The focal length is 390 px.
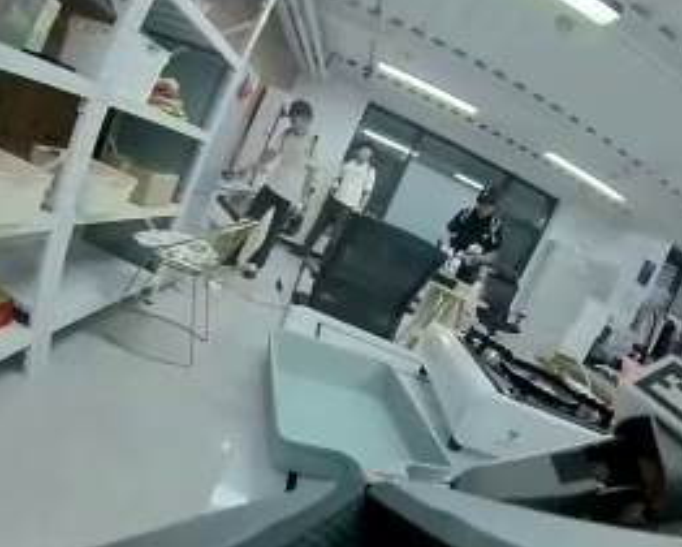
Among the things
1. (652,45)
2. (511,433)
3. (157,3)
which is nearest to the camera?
(511,433)

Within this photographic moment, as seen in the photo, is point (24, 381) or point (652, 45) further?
point (652, 45)

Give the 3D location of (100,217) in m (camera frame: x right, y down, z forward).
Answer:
(-0.872, -0.211, 1.315)

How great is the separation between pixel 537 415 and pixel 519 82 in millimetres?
4231

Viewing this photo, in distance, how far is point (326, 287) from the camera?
1735 millimetres

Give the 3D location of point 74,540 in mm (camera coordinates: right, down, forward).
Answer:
(-694, 667, 774)

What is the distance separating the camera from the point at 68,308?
1427 millimetres

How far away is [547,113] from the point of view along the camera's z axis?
3.87 meters

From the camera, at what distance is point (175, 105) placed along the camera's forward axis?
1.58 metres

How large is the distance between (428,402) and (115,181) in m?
1.32

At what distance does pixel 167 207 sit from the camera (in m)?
1.90

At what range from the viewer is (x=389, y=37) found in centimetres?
374.2

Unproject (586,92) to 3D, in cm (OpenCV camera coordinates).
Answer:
(224.1, -171.4, 310.6)

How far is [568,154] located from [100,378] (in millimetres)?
5030

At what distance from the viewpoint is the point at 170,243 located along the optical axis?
1739mm

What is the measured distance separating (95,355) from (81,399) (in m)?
0.31

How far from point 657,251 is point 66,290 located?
608.6 centimetres

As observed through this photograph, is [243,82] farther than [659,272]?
No

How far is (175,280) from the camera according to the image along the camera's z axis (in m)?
2.69

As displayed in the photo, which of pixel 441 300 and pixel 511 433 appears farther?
pixel 441 300

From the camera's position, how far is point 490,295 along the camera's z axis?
4.85m

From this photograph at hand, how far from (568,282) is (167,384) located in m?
5.20

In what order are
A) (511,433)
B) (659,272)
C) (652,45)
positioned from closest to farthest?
(511,433) < (652,45) < (659,272)
